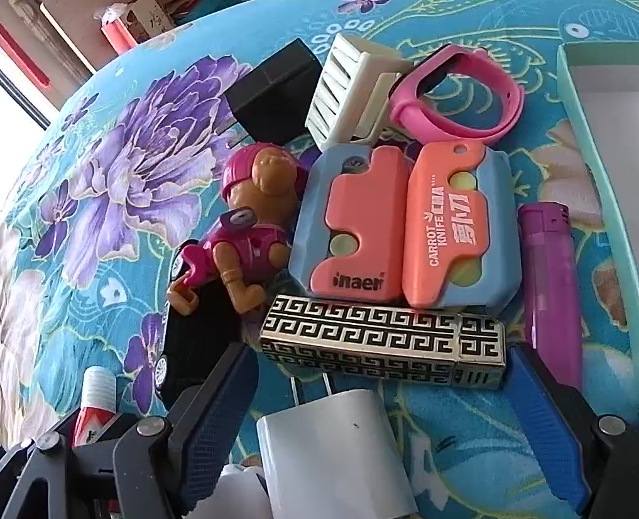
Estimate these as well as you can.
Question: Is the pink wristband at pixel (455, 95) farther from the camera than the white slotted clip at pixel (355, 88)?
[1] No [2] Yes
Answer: 2

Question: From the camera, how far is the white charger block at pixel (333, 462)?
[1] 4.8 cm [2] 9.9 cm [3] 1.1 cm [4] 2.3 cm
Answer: 2

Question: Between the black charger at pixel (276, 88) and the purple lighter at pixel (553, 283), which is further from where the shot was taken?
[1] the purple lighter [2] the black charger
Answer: 2

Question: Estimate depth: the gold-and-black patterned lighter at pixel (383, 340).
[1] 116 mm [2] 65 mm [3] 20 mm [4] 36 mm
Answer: 1

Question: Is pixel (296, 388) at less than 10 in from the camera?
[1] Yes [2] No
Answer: 1

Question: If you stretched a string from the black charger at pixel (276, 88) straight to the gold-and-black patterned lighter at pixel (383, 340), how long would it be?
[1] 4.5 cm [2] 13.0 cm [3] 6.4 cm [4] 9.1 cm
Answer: 2

